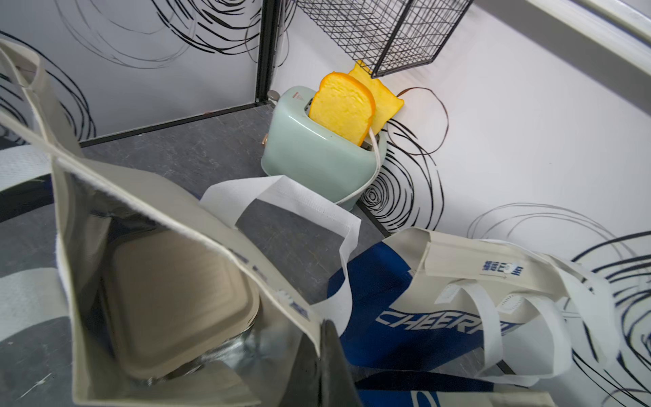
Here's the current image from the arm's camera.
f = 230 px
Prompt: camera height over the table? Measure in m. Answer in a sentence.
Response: The camera is at 0.405 metres.

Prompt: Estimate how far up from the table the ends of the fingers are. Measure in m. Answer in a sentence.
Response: The drop is 0.303 metres.

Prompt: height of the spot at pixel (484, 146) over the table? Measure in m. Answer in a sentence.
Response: Its height is 0.246 metres.

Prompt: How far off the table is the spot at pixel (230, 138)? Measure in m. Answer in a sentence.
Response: Its height is 0.000 metres.

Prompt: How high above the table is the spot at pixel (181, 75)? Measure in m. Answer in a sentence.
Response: Its height is 0.057 metres.

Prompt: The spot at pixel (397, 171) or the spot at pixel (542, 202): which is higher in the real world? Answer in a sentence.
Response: It's the spot at pixel (542, 202).

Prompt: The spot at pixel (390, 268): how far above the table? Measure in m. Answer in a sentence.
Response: It's 0.176 metres up.

